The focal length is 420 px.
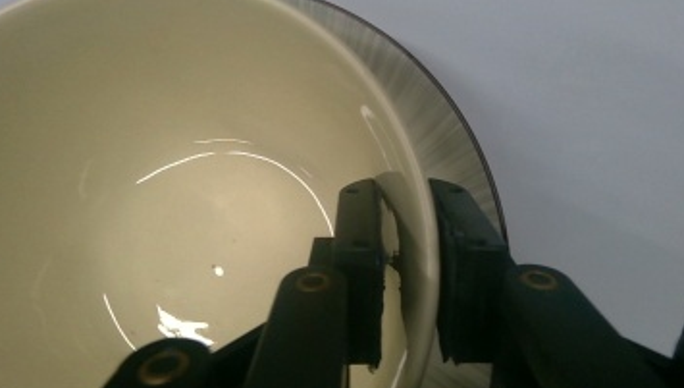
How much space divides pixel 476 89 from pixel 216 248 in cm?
11.0

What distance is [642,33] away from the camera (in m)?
0.147

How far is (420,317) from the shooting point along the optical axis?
0.074 metres

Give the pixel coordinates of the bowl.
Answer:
(178, 194)

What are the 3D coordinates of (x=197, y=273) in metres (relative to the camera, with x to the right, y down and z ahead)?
(-0.049, 0.027, 0.147)

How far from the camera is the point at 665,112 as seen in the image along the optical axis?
0.144 metres

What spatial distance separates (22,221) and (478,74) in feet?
0.515

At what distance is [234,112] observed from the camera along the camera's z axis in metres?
0.131

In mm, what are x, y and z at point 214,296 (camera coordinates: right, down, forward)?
(-43, 35, 147)

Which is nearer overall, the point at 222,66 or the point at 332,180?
the point at 222,66

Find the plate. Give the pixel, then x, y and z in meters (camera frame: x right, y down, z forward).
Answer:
(447, 147), at (0.031, -0.013, 0.120)

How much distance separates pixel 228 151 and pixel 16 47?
64mm

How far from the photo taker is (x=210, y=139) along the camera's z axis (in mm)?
145

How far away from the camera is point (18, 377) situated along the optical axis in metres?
0.121

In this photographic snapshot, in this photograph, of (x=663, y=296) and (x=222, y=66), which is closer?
(x=222, y=66)

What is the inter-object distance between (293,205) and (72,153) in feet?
0.226

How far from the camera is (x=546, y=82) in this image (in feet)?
0.492

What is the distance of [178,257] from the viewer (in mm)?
147
